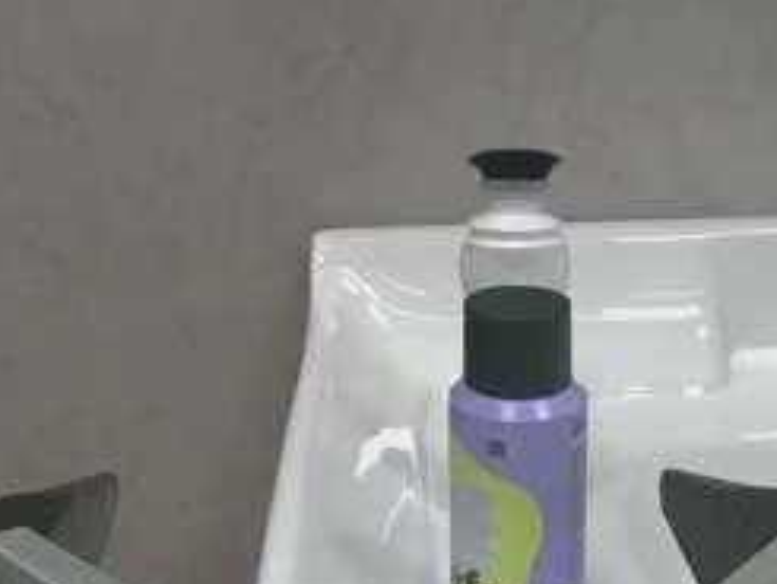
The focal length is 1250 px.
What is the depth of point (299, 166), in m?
0.688
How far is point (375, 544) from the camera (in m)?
0.457
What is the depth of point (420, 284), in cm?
66.6
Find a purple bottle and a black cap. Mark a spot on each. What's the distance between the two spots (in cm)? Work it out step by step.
Purple bottle: at (518, 404), depth ≈ 38.9 cm
Black cap: at (518, 325), depth ≈ 39.0 cm
Offset in the image plane ≈ 2.5 cm
Depth offset = 39.0 − 38.9 = 0.1 cm
Total distance = √(offset in the image plane² + depth offset²) = √(2.5² + 0.1²) = 2.5 cm
